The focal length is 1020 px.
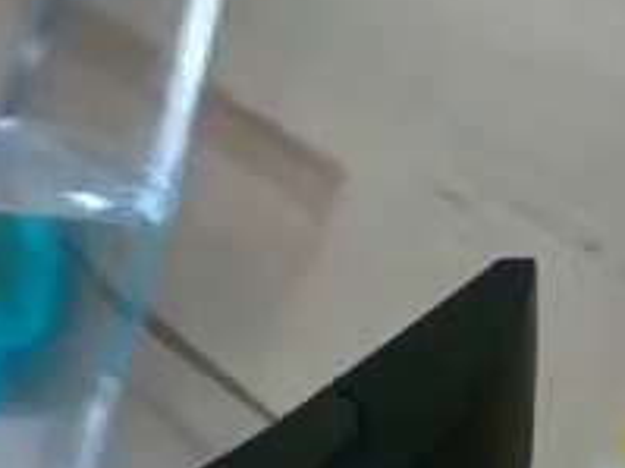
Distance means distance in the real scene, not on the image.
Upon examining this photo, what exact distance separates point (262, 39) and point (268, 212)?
0.033 meters

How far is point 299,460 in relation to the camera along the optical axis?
0.226 feet

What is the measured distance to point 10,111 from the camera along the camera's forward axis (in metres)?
0.248

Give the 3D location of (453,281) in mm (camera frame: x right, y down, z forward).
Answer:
(23, 8, 167)

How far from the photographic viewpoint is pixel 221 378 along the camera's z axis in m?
0.199

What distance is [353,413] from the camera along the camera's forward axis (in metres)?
0.075

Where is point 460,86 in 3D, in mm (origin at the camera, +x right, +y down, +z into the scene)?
(24, -24, 168)

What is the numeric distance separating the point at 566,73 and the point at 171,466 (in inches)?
4.15

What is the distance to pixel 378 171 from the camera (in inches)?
7.02

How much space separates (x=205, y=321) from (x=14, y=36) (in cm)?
9.0

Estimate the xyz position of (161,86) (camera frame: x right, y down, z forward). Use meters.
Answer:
(-0.029, -0.030, 0.216)

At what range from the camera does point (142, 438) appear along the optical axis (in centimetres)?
21.1

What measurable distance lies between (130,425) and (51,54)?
0.272ft

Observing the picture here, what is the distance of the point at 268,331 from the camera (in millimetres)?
193

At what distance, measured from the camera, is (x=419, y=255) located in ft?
0.562

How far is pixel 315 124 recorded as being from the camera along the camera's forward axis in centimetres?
18.9

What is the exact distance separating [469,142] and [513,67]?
1.4 centimetres

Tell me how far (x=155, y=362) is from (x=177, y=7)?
0.070m
